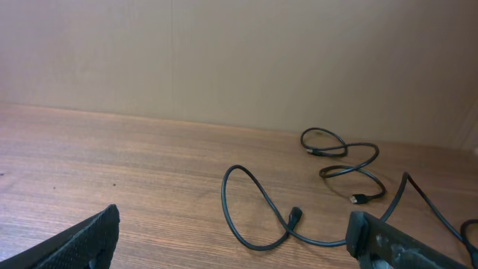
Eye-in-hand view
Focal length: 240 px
The separation between the fingertips and the small plug at <359, 199> measures 363 mm.
